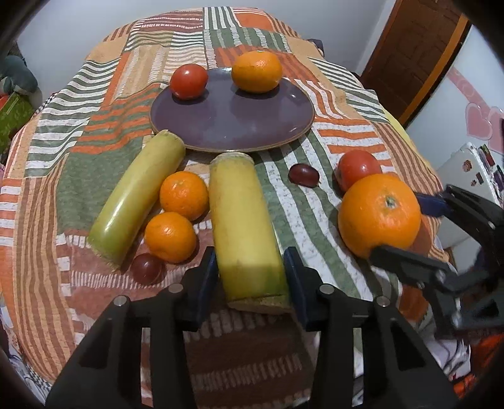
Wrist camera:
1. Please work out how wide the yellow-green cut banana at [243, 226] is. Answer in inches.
1.4
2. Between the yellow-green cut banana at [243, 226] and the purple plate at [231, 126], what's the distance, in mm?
131
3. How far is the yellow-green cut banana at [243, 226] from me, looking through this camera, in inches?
4.1
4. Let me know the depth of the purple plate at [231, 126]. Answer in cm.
19.4
